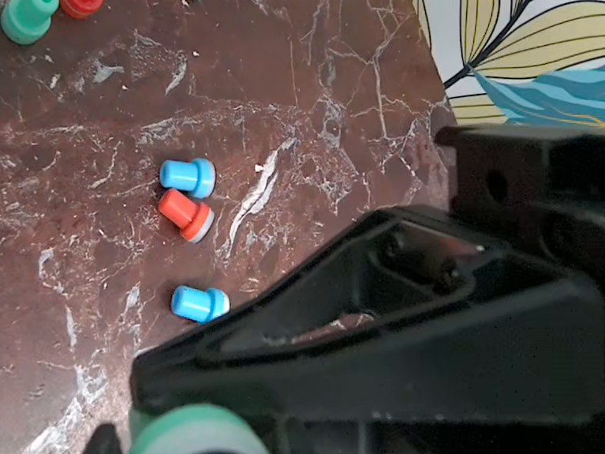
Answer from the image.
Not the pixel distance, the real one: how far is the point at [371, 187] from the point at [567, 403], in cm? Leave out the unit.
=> 45.4
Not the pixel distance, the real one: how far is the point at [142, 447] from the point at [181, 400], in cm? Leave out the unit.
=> 1.4
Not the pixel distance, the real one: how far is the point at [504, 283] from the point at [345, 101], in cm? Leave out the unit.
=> 45.1
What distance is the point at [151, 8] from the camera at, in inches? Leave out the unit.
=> 14.6
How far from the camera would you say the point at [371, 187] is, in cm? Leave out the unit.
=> 55.4
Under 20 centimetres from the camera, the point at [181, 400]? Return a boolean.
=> true
